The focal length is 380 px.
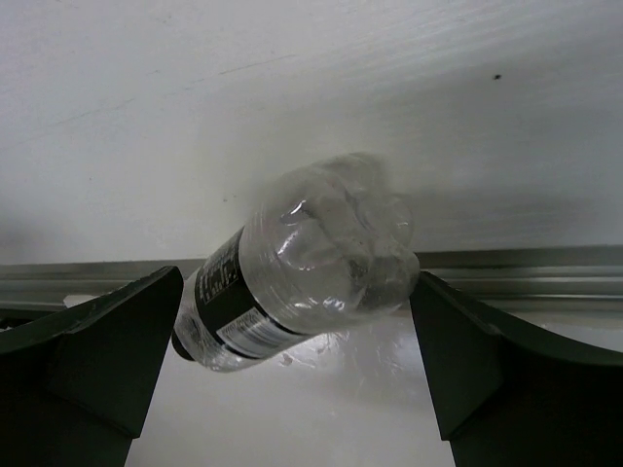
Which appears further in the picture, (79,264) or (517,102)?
(79,264)

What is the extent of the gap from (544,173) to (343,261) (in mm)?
79

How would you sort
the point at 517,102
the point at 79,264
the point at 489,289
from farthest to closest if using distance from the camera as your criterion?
the point at 79,264 > the point at 489,289 > the point at 517,102

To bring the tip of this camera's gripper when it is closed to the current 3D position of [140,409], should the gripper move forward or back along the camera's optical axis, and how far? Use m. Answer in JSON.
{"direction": "back", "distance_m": 0.032}

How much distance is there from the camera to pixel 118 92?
0.180 metres

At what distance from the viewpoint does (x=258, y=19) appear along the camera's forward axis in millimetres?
138

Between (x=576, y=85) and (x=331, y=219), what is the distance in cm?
8.7

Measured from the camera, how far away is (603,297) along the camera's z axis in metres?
0.154

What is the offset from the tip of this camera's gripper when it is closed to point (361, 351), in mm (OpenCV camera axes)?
(35, 48, 71)

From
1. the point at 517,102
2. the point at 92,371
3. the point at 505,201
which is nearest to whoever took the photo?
the point at 92,371

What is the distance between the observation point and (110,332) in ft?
0.324

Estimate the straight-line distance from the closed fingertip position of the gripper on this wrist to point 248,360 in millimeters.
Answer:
37

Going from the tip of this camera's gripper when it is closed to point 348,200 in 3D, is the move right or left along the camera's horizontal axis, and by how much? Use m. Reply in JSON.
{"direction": "right", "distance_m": 0.020}

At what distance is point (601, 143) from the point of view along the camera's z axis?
12.3 cm

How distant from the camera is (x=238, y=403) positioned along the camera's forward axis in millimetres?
304

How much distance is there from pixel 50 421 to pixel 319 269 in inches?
3.14

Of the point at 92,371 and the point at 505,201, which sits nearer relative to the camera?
the point at 92,371

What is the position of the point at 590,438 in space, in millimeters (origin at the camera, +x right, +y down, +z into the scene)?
(43, 31, 58)

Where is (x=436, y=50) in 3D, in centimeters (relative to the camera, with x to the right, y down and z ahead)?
(4.1, -6.2, 12.4)

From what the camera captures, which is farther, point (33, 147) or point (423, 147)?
point (33, 147)

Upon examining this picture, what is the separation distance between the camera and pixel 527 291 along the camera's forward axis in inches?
6.51

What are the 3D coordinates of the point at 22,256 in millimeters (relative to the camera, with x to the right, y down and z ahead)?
(-240, 14, 312)

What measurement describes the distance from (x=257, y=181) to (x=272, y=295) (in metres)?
0.070

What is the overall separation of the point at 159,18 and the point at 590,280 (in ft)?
0.667

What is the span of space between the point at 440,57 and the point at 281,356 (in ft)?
0.643

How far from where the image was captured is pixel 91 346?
90 millimetres

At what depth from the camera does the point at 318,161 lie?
0.163 m
